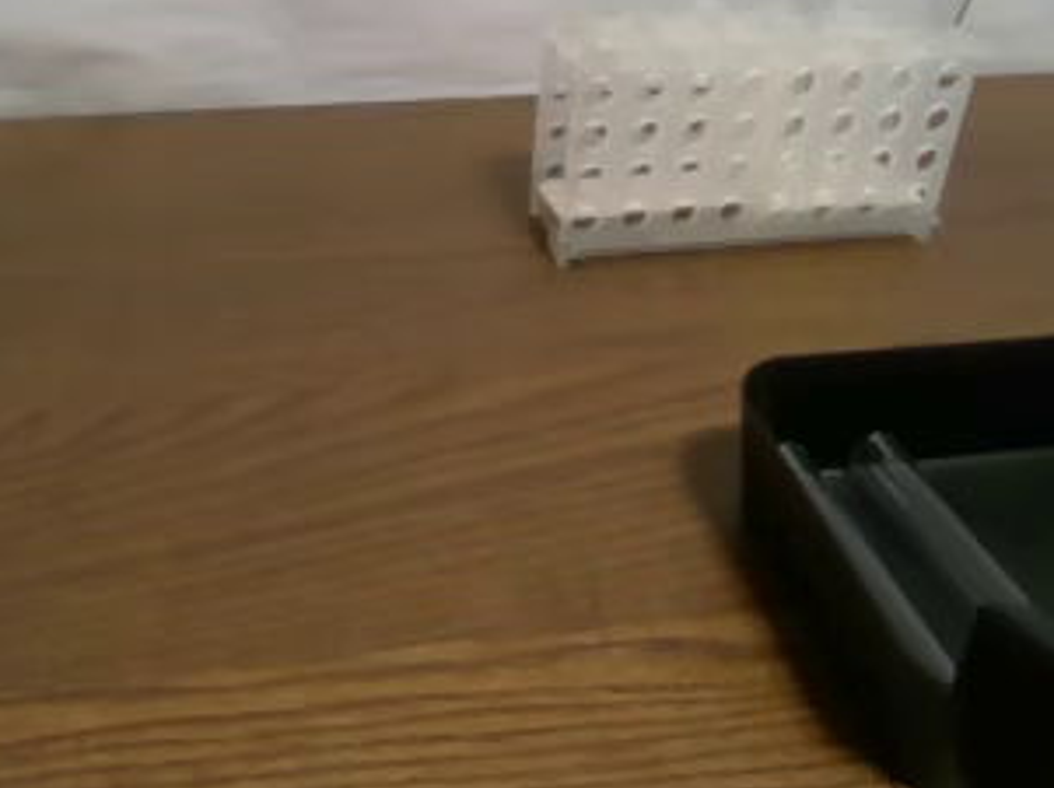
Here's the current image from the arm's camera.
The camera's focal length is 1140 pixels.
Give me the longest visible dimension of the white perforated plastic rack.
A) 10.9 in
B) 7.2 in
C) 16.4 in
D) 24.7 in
B
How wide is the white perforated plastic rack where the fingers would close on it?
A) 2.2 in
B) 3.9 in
B
